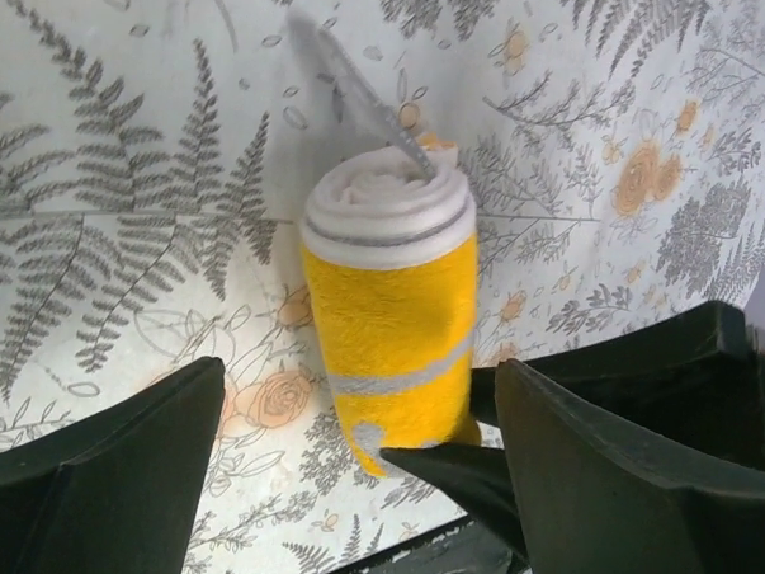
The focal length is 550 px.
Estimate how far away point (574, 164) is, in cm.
28.1
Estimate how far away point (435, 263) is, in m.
0.154
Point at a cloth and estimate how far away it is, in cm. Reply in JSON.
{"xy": [90, 135], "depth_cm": 13.8}
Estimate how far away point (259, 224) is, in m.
0.180
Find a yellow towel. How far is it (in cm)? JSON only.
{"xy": [390, 235], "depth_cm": 15.0}
